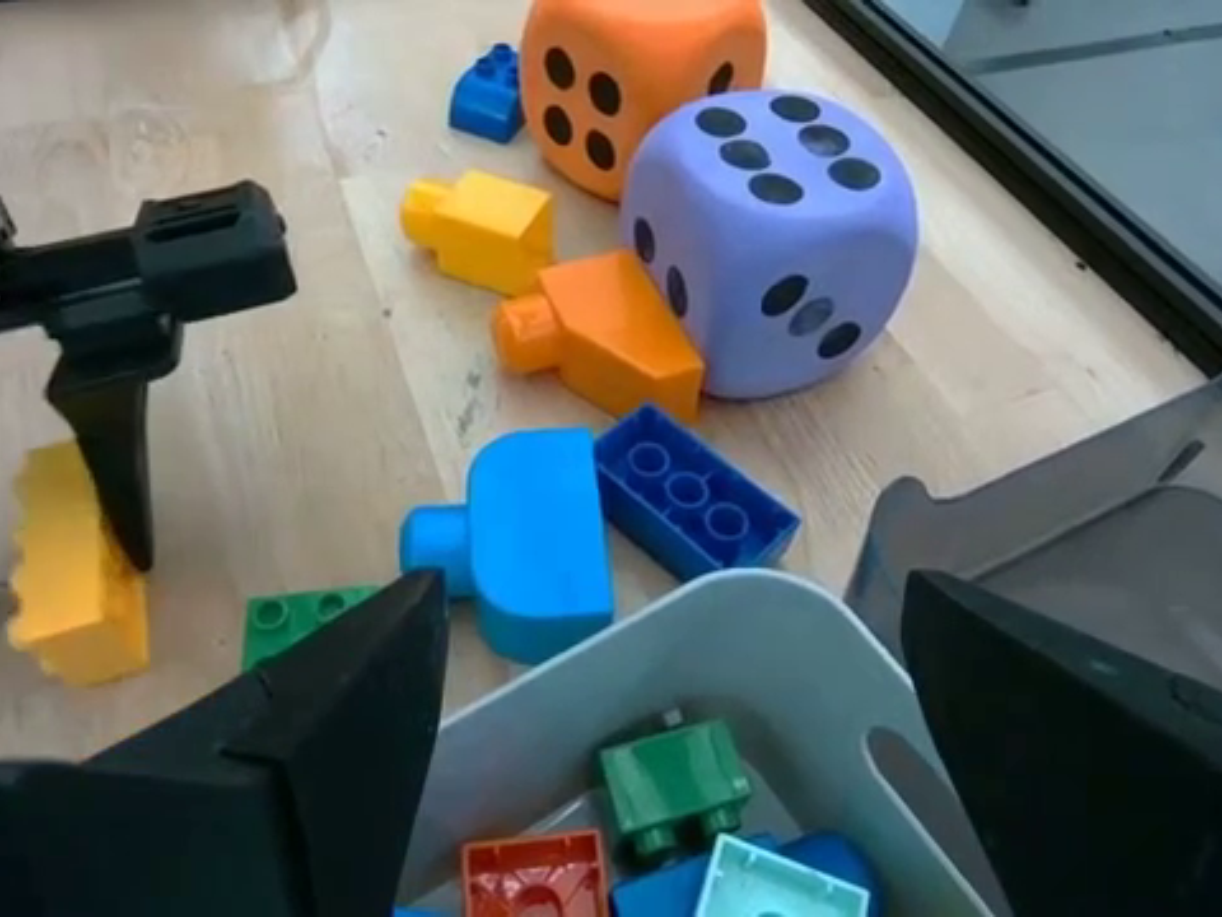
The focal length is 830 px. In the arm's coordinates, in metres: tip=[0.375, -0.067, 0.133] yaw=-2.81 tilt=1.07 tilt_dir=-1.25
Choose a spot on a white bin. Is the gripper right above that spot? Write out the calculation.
White bin: at (739, 648)
Going straight down, the gripper lands at: (639, 825)
Gap right in the image ≈ 0.022 m
Gap up in the image ≈ 0.033 m
Image right, in the arm's axes = (cos(yaw), sin(yaw)) = (cos(-2.81), sin(-2.81)) = (-0.946, -0.326)
Image up, in the arm's axes = (-sin(yaw), cos(yaw)) = (0.326, -0.946)
Move = gap right × image right + gap up × image up = 0.022 × (-0.946, -0.326) + 0.033 × (0.326, -0.946) = (-0.010, -0.038) m
New position = tip + move = (0.375, -0.067) + (-0.010, -0.038) = (0.365, -0.105) m
Distance to move = √((-0.010)² + (-0.038)²) = 0.039 m
Lined up (within 0.02 m)? 0.039 ≥ 0.02, so no
